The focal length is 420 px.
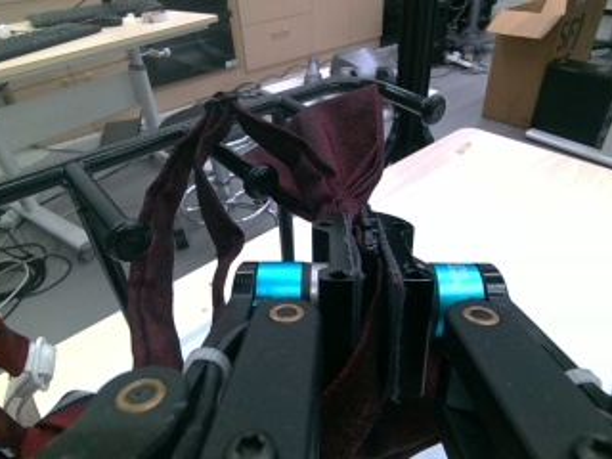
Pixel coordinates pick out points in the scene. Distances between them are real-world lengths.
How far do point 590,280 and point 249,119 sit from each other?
35.8 centimetres

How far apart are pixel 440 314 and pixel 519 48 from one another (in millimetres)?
2173

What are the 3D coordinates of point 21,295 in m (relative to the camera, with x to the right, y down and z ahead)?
(-0.866, 0.201, 1.287)

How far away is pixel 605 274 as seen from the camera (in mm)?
345

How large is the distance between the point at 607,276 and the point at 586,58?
2267 millimetres

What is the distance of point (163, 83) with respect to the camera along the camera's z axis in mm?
2378

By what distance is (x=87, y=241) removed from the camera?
4.546ft

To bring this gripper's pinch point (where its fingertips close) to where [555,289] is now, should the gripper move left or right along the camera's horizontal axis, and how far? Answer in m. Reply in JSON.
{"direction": "right", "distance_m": 0.194}

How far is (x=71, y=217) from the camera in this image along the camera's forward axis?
1.610m

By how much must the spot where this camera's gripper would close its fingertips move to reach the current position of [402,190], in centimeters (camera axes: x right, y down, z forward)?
(10.3, -5.5, 38.3)

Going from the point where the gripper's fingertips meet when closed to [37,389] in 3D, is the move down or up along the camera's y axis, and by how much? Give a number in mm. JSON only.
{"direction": "down", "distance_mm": 43}

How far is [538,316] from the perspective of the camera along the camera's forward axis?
0.315 metres

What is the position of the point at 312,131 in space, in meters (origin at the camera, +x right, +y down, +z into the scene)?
(0.002, -0.023, 0.098)

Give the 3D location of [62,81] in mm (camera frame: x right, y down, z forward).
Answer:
(-1136, -692, 1961)

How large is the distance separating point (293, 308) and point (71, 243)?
5.024 ft

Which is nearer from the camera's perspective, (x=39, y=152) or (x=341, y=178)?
(x=341, y=178)

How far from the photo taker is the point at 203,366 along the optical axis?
0.063 meters

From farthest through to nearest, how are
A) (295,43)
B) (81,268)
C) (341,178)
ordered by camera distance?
(295,43), (81,268), (341,178)

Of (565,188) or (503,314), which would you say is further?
(565,188)

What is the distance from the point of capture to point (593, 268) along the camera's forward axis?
0.352m

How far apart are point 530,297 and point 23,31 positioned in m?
1.561

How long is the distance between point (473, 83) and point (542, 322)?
2.651 meters

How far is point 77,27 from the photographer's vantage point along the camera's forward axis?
125.8 centimetres

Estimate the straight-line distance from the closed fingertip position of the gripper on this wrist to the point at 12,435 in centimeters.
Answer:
12.2

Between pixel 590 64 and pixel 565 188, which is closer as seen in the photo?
pixel 565 188

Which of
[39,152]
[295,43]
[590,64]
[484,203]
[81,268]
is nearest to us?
[484,203]

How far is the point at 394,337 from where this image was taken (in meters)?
0.080
